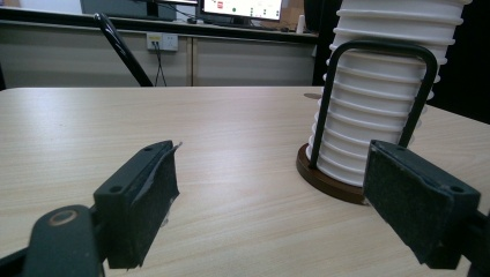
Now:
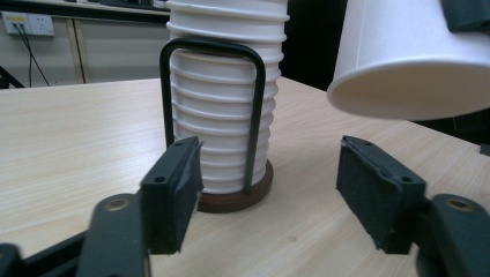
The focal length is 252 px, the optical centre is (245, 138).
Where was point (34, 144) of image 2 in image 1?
[191, 127]
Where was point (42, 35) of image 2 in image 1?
[169, 50]
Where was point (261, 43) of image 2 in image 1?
[434, 44]
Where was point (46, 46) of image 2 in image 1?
[170, 59]
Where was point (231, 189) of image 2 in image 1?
hidden
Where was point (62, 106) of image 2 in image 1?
[203, 102]
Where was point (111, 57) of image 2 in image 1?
[216, 69]
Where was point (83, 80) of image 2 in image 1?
[192, 88]
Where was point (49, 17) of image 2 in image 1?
[176, 36]
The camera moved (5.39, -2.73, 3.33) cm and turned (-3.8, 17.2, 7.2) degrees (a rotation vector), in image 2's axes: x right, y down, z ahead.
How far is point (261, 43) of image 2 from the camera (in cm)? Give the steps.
In image 1: (434, 44)
Lens distortion: small
Without the rotation = (434, 44) rotated by (3.8, -17.2, -7.2) degrees = (327, 24)
Shift in x = 327 - 261 = 66 px
Pixels from centre = 327 - 245 = 82 px
Depth = (focal length · move right - pixels from centre · move ahead) / shift = (252 · 5.39 - 82 · 3.33) / 66 = (1358.28 - 273.06) / 66 = 1085.22 / 66 = 16.4 cm
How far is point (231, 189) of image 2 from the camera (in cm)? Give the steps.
In image 1: hidden, so can't triangulate
Estimated depth ≈ 20.6 cm
